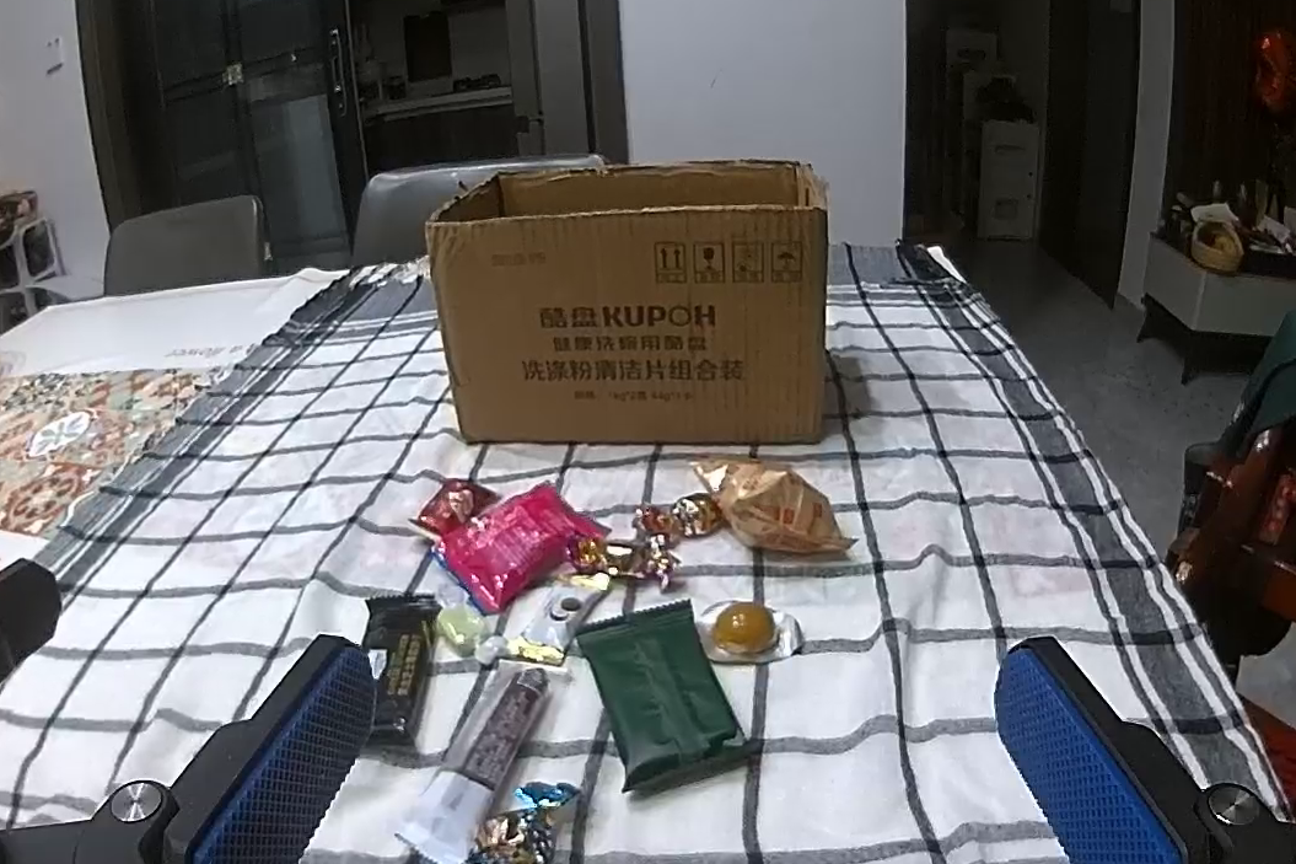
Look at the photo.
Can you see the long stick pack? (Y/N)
Y
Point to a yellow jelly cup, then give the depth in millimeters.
column 749, row 629, 314 millimetres
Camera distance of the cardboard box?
430 millimetres
